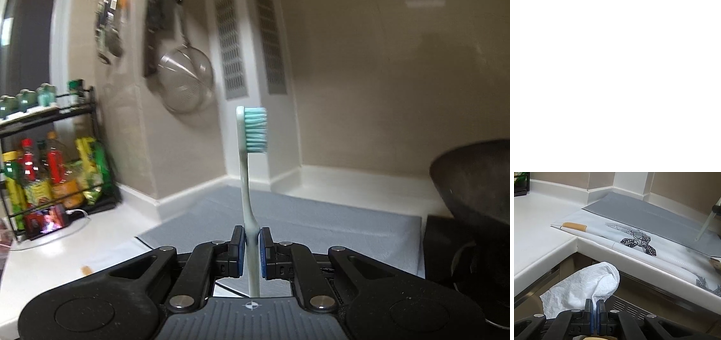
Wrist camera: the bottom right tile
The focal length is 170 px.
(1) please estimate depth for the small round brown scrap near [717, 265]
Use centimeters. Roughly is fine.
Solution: 43
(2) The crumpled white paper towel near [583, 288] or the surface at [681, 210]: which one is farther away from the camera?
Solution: surface at [681, 210]
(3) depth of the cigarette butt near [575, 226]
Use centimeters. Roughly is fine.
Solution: 39
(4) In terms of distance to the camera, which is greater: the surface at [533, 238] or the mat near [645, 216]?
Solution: mat near [645, 216]
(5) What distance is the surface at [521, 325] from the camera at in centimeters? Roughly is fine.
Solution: 7
